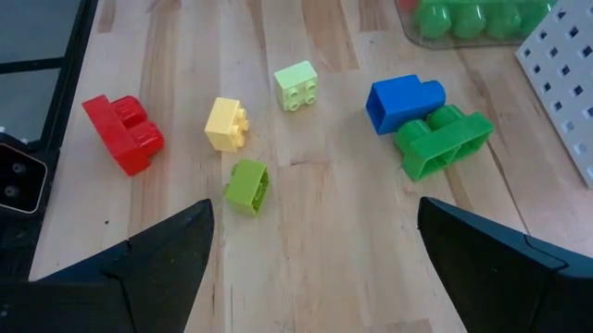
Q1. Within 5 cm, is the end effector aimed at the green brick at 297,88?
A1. Yes.

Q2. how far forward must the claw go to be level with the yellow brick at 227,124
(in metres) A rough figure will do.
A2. 0.13 m.

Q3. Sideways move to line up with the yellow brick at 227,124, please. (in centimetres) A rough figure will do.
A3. 6 cm left.

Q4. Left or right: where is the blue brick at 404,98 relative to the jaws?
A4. Right.

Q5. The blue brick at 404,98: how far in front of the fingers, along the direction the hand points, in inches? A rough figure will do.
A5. 6 in.

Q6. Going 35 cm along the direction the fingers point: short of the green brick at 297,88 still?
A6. No.

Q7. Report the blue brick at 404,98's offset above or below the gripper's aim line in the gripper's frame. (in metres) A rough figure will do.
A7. 0.02 m up.

